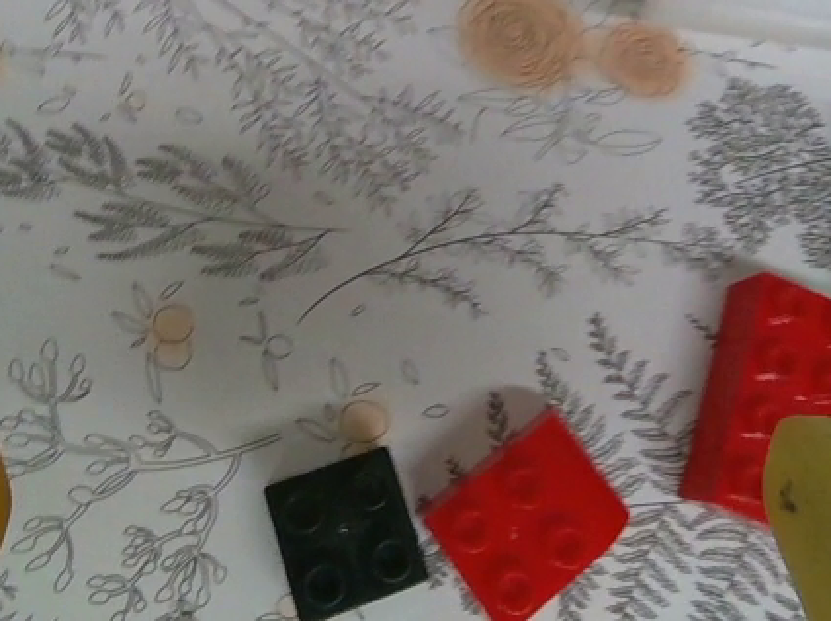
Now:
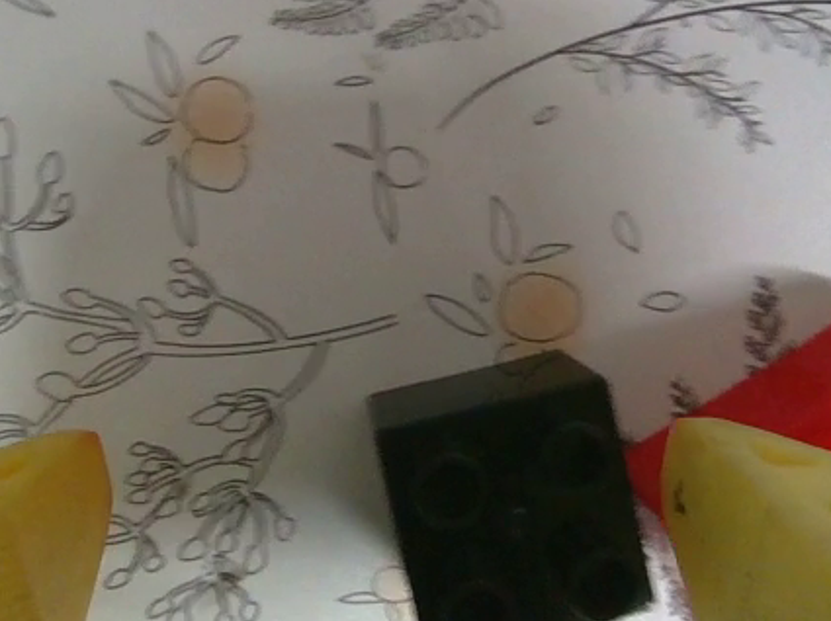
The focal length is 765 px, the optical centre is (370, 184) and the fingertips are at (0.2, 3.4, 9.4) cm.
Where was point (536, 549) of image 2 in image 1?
[353, 543]
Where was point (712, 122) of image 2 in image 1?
[453, 305]
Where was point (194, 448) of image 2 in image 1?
[164, 526]
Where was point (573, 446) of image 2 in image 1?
[370, 482]
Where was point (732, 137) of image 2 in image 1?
[465, 312]
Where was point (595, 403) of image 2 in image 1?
[381, 459]
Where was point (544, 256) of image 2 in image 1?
[364, 391]
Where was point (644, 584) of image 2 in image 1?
[417, 561]
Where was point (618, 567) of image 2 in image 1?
[398, 547]
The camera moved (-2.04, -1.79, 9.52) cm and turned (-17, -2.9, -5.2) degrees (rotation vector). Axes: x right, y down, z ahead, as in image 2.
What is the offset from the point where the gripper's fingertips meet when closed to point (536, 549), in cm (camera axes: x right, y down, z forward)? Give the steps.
Match in image 1: (353, 543)
Lens distortion: small
With the camera's turn undone = (353, 543) rotated by (17, 2.9, 5.2) degrees = (372, 293)
Parallax in y = 293 - 549 = -256 px
Pixels from centre = 293 - 184 = 109 px
Depth = (focal length * move down - pixels from centre * move ahead) / parallax = (765 * (-1.79) - 109 * 9.52) / (-256) = (-1369.35 - 1037.68) / (-256) = -2407.03 / (-256) = 9.4 cm
Right of the camera = (x - centre x) * depth / focal length = (536 - 370) * 9.4 / 765 = 2.0 cm
Down from the camera = (y - centre y) * depth / focal length = (549 - 184) * 9.4 / 765 = 4.5 cm
Offset = (right, down, depth) - fingertips = (2.0, 4.5, 9.4) - (0.2, 3.4, 9.4) = (1.8, 1.1, 0.0) cm
Is that point where the fingertips would close? maybe
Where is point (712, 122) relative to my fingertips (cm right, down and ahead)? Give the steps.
Match in image 1: (453, 305)
Lens distortion: small
With the camera's turn undone = (453, 305) rotated by (17, 2.9, 5.2) degrees = (491, 86)
Parallax in x = 491 - 712 = -221 px
Pixels from centre = 491 - 370 = 121 px
Depth = (focal length * move right - pixels from centre * move ahead) / parallax = (765 * (-2.04) - 121 * 9.52) / (-221) = (-1560.6 - 1151.92) / (-221) = -2712.52 / (-221) = 12.3 cm
Right of the camera = (x - centre x) * depth / focal length = (712 - 370) * 12.3 / 765 = 5.5 cm
Down from the camera = (y - centre y) * depth / focal length = (122 - 184) * 12.3 / 765 = -1.0 cm
Offset = (right, down, depth) - fingertips = (5.5, -1.0, 12.3) - (0.2, 3.4, 9.4) = (5.3, -4.4, 2.9) cm
Is that point where the fingertips would close? no
